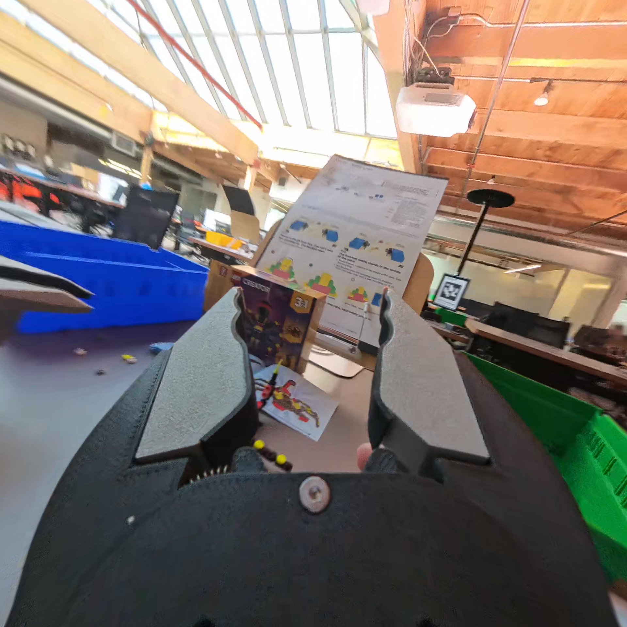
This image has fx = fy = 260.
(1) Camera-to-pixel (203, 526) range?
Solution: 0.05 m
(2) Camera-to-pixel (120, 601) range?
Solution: 0.04 m
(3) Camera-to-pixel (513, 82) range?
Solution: 3.10 m
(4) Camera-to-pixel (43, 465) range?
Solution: 0.19 m
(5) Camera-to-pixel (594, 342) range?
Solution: 4.29 m
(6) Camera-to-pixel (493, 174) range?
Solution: 4.78 m
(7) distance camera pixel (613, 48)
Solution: 2.23 m
